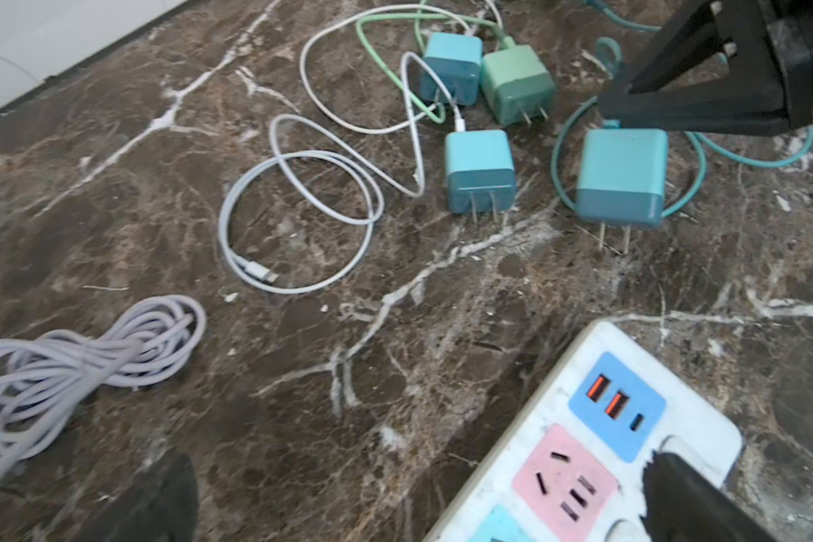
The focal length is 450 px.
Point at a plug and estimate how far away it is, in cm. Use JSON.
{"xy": [620, 178], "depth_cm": 23.1}
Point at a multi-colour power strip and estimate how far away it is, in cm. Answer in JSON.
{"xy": [579, 424], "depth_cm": 20.6}
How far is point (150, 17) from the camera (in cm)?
41.7
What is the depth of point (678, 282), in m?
0.268
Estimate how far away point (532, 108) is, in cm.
32.1
